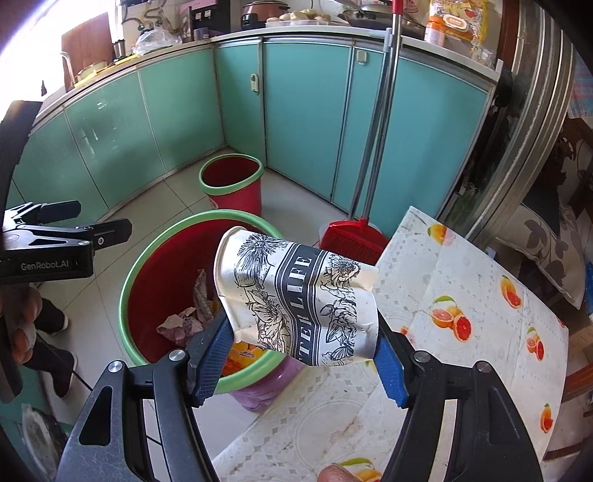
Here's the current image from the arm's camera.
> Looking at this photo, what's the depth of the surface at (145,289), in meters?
I'd estimate 0.282 m.
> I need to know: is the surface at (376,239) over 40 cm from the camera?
Yes
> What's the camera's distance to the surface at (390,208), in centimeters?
Somewhere near 77.9 cm.
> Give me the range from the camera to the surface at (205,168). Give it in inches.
Around 31.3 in.
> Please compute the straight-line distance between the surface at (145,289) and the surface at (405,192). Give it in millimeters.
It's about 760 mm.
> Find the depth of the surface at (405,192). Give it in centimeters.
Estimated at 69.3 cm.
